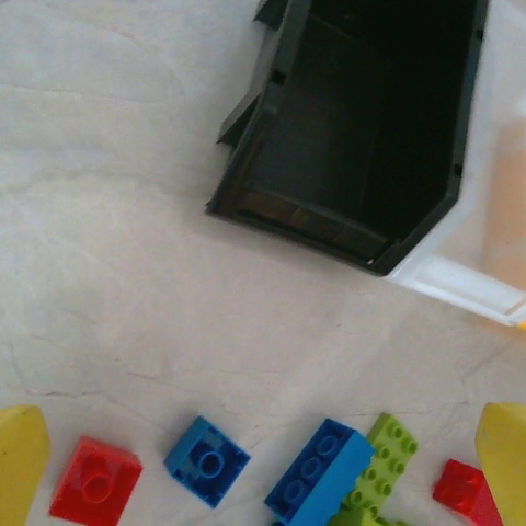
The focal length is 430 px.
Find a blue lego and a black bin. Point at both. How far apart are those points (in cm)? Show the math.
Blue lego: at (204, 460), depth ≈ 23.0 cm
Black bin: at (347, 130), depth ≈ 30.1 cm
Offset across the image ≈ 22.0 cm
Depth offset = 30.1 − 23.0 = 7.1 cm
Straight-line distance = √(offset across the image² + depth offset²) = √(22.0² + 7.1²) = 23.1 cm
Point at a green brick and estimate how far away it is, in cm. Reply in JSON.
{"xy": [393, 444], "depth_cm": 28.2}
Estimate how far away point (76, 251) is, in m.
0.23
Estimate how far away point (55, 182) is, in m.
0.23
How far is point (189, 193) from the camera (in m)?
0.25
